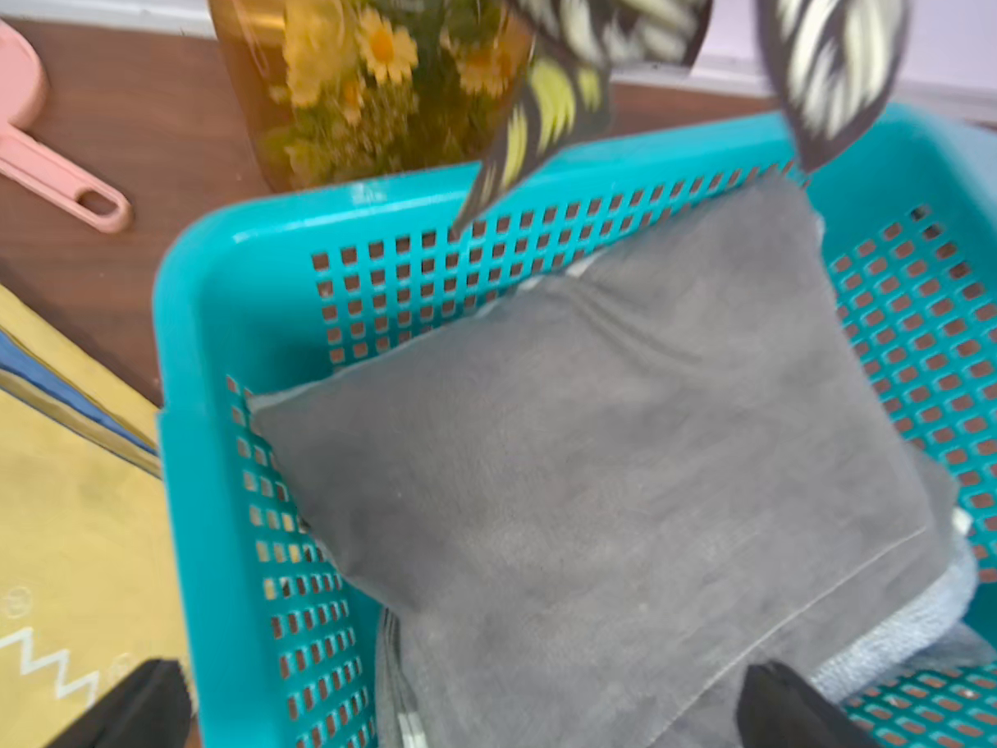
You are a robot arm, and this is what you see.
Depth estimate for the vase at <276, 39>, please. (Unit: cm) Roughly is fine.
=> 22 cm.
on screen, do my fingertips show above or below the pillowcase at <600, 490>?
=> Below.
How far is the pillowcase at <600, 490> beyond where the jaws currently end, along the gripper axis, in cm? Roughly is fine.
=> 10 cm.
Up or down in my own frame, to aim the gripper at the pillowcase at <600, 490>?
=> Down.
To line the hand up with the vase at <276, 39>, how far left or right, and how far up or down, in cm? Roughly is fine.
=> 8 cm left and 9 cm up.
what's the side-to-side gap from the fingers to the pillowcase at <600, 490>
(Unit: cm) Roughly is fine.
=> 5 cm right.
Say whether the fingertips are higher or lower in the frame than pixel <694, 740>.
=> Higher.
